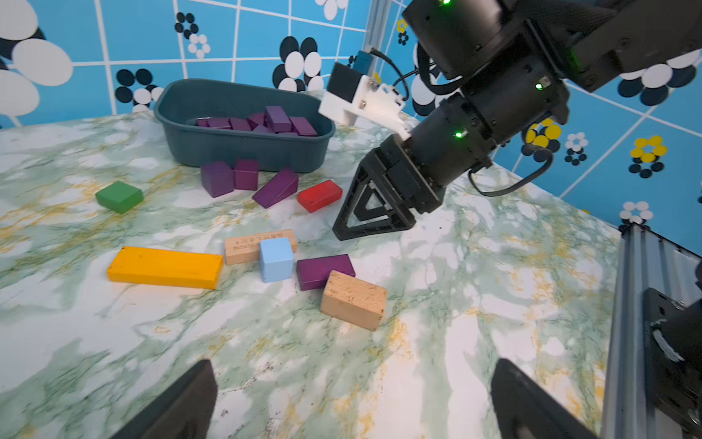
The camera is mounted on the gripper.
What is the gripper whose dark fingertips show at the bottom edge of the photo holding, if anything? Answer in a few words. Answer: Nothing, it's empty.
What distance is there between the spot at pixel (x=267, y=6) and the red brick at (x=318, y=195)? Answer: Approximately 414 millimeters
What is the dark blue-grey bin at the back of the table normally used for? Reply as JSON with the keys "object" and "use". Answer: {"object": "bin", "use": "holding and storing loose items"}
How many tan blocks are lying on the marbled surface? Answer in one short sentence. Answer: There are two tan blocks on the surface.
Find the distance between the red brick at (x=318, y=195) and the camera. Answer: Approximately 398 millimeters
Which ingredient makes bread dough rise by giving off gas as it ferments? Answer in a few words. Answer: Yeast
